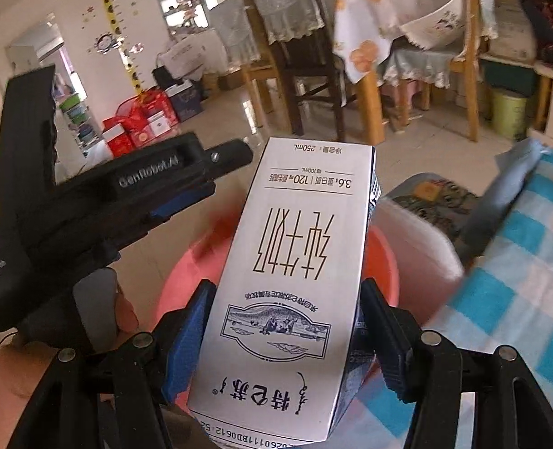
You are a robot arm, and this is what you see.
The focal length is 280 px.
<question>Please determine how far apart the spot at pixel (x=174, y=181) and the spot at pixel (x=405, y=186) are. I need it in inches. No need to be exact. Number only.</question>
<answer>25</answer>
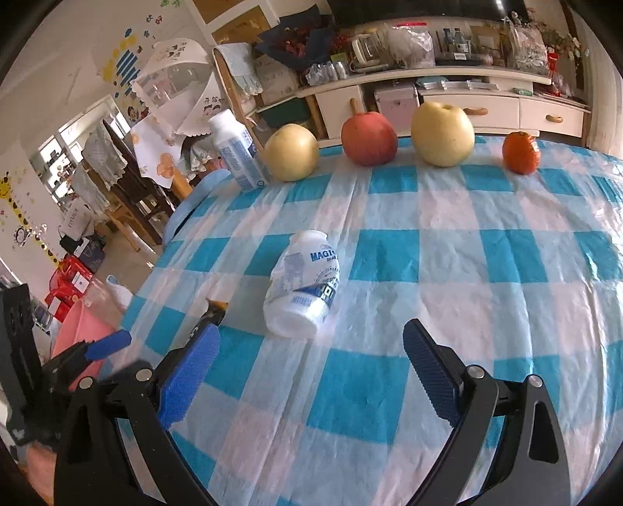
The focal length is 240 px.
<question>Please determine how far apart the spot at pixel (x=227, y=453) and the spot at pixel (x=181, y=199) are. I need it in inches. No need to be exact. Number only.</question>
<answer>57</answer>
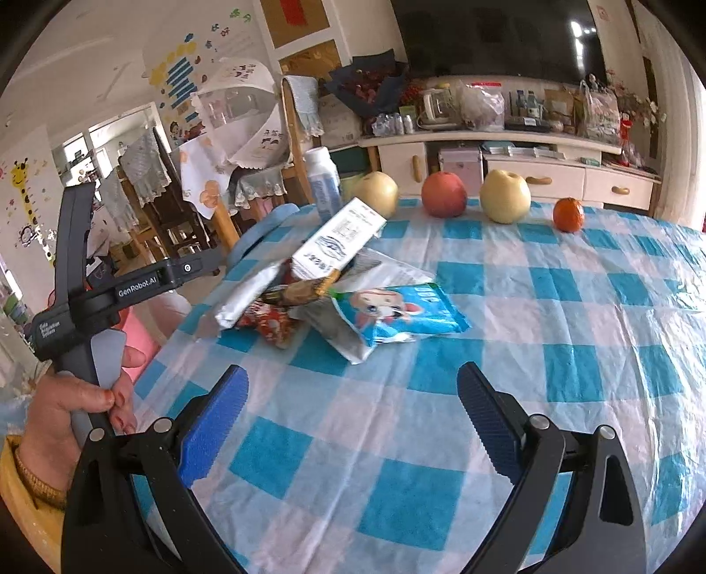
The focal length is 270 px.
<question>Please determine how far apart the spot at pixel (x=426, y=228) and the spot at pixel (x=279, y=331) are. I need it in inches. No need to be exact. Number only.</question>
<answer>10</answer>
